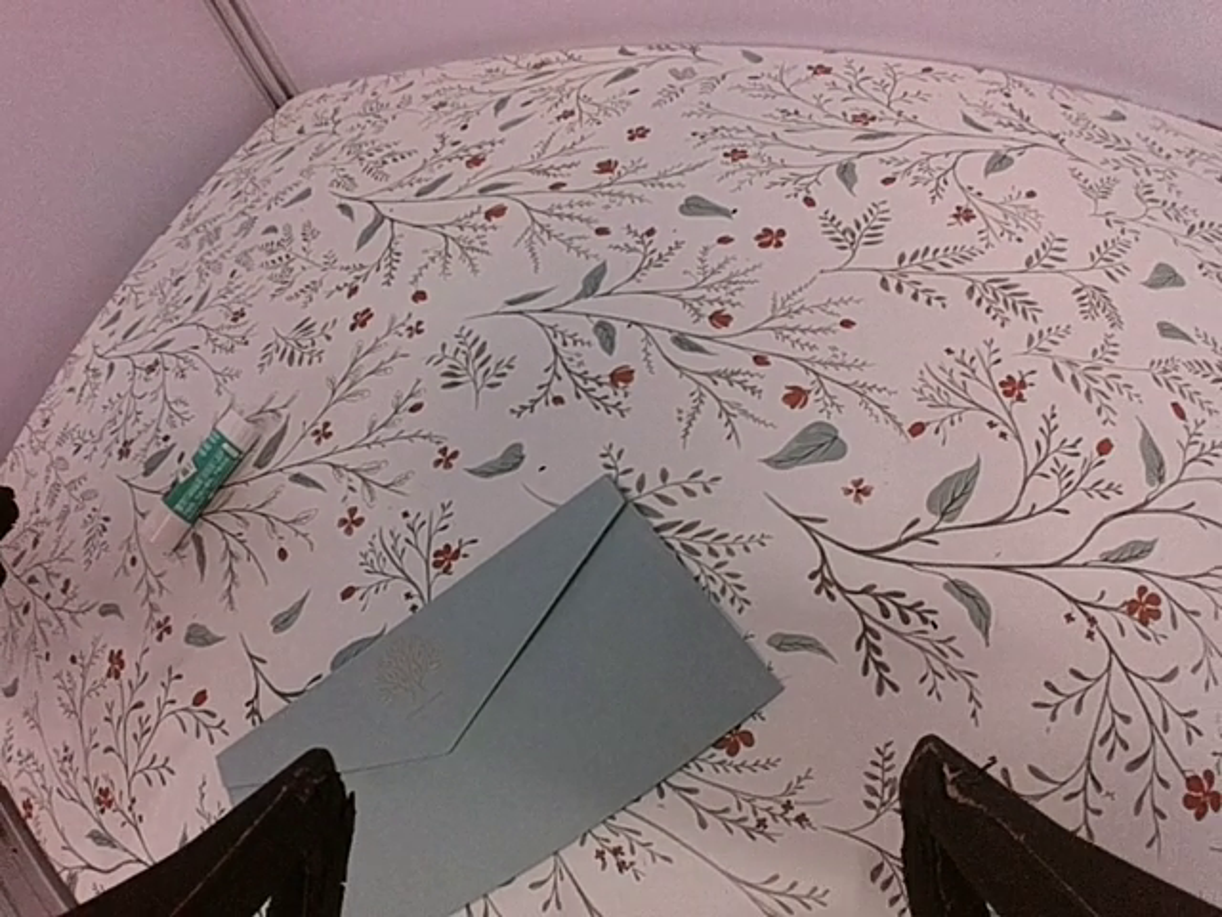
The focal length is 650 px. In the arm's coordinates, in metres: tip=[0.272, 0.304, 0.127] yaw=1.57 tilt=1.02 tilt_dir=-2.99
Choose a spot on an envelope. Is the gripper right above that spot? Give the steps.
Envelope: pixel (575, 669)
Spot straight below the gripper: (707, 800)
Error right in the image ≈ -0.045 m
Error up in the image ≈ 0.050 m
Image right, in the arm's axes = (cos(yaw), sin(yaw)) = (cos(1.57), sin(1.57)) = (0.001, 1.000)
Image up, in the arm's axes = (-sin(yaw), cos(yaw)) = (-1.000, 0.001)
Move = error right · image right + error up · image up = -0.045 · (0.001, 1.000) + 0.050 · (-1.000, 0.001) = (-0.050, -0.045) m
Goal = tip + move = (0.272, 0.304) + (-0.050, -0.045) = (0.222, 0.259) m
Length of the move = √((-0.050)² + (-0.045)²) = 0.067 m
Lined up (within 0.02 m)? 0.067 ≥ 0.02, so no
